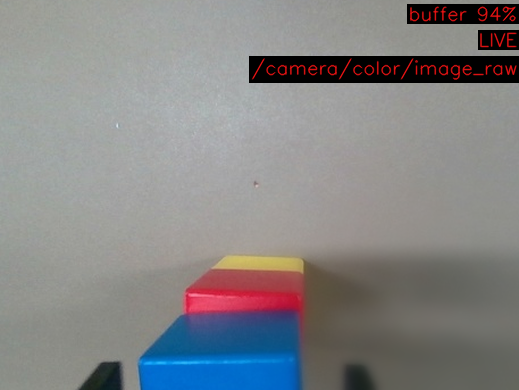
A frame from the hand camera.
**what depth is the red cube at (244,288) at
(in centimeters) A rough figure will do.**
19 centimetres

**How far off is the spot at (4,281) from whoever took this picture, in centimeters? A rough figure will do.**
30 centimetres

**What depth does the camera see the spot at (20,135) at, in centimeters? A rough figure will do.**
29 centimetres

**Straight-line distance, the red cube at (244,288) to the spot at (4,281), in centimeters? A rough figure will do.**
20 centimetres

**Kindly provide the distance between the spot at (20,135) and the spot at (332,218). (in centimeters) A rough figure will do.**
21 centimetres

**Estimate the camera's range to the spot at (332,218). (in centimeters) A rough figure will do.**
27 centimetres

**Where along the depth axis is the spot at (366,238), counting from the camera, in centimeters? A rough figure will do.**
27 centimetres

